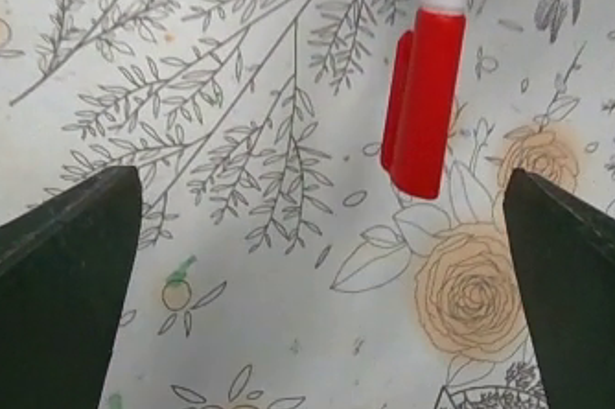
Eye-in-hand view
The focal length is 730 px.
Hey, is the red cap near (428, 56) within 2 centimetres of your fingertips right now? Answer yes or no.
No.
